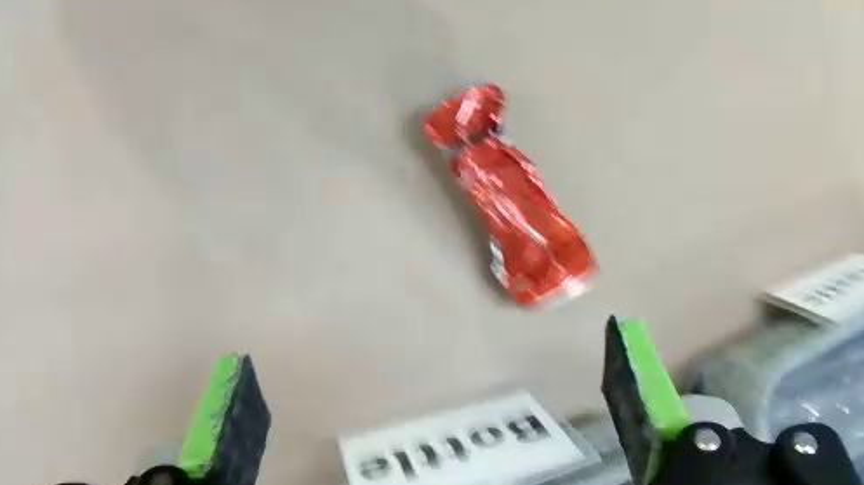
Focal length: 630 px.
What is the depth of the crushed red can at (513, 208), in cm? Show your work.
Real span ≈ 12.3 cm
Opposite edges: (452, 99), (563, 299)
Apparent span = sqrt((563 - 452)^2 + (299 - 99)^2) = 229 px
Distance = focal length * real span / apparent span = 630 * 12.3 / 229 = 33.8 cm
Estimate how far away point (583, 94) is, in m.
0.41
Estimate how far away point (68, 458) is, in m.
0.29
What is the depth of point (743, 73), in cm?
44.5
